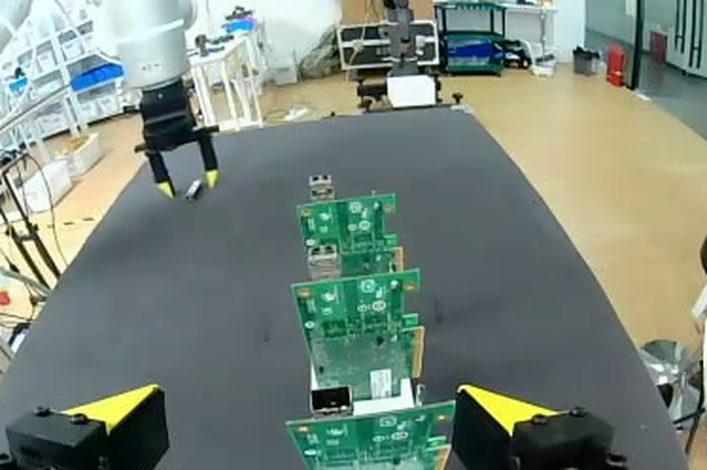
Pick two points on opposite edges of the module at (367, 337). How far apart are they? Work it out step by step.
Real span ≈ 6.8 cm
Edges: (307, 344), (421, 331)
Span in pixels = √((421 − 307)² + (344 − 331)²) = 115 px
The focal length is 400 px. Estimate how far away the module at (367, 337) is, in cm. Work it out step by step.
Depth = focal length × real span ÷ span in pixels = 400 × 6.8 ÷ 115 = 23.7 cm
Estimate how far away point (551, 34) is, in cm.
337.3
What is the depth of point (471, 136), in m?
0.648
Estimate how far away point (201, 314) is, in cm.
40.5
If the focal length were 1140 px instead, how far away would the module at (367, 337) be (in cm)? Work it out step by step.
Depth = focal length × real span ÷ span in pixels = 1140 × 6.8 ÷ 115 = 67.4 cm
